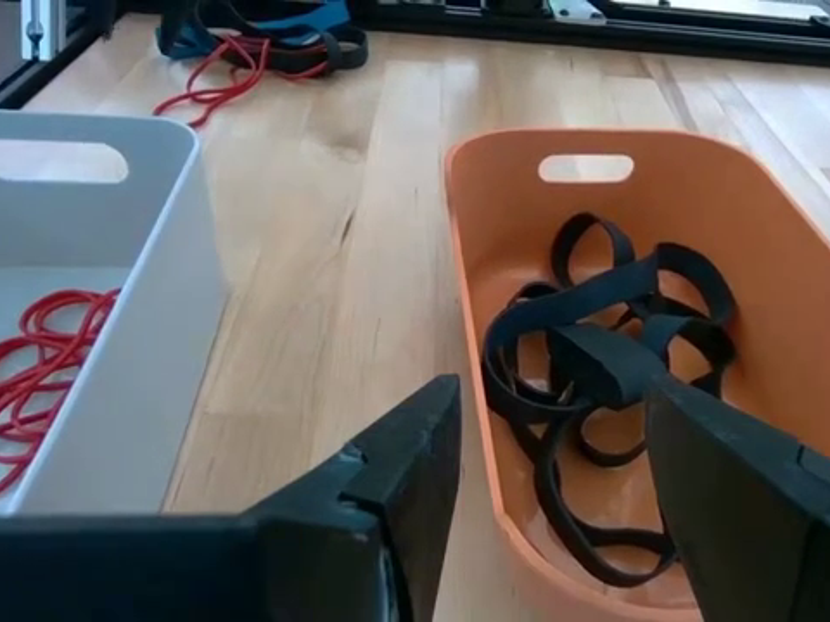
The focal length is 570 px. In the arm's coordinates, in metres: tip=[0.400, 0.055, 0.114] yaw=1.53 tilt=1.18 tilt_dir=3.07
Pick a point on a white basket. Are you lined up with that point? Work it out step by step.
White basket: at (37, 235)
Spot straight below the gripper: (518, 515)
Error right in the picture: about -0.216 m
Error up in the picture: about 0.145 m
Picture right, in the arm's axes = (cos(yaw), sin(yaw)) = (cos(1.53), sin(1.53)) = (0.041, 0.999)
Picture up, in the arm's axes = (-sin(yaw), cos(yaw)) = (-0.999, 0.041)
Move = error right * picture right + error up * picture up = -0.216 * (0.041, 0.999) + 0.145 * (-0.999, 0.041) = (-0.154, -0.210) m
Goal = tip + move = (0.400, 0.055) + (-0.154, -0.210) = (0.246, -0.155) m
Distance to move = sqrt((-0.154)^2 + (-0.210)^2) = 0.260 m
Lined up (within 0.02 m)? 0.260 >= 0.02, so no
